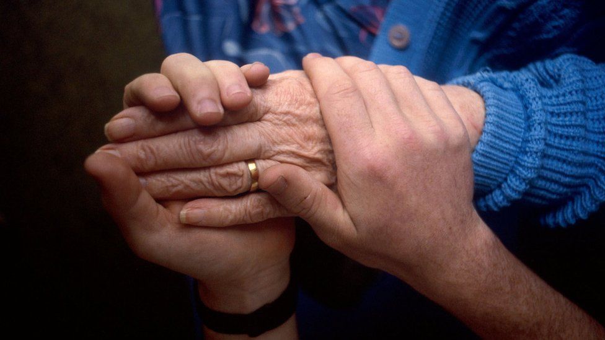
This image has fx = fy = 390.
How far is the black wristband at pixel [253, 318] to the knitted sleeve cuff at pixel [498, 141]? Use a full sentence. The direct distance between the black wristband at pixel [253, 318] and the knitted sleeve cuff at pixel [498, 141] works out to 6.7 in.
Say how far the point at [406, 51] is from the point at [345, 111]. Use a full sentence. The Euclidean distance from the point at [406, 51] to the point at [345, 111] measures 4.5 in.
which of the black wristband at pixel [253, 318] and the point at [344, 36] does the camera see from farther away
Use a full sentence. Between the point at [344, 36] and the black wristband at pixel [253, 318], the one that lies farther from the camera is the point at [344, 36].
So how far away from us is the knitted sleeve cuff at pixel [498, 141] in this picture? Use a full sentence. In this image, the depth of the knitted sleeve cuff at pixel [498, 141] is roughly 8.3 in.
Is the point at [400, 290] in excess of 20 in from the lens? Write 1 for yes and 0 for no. 0
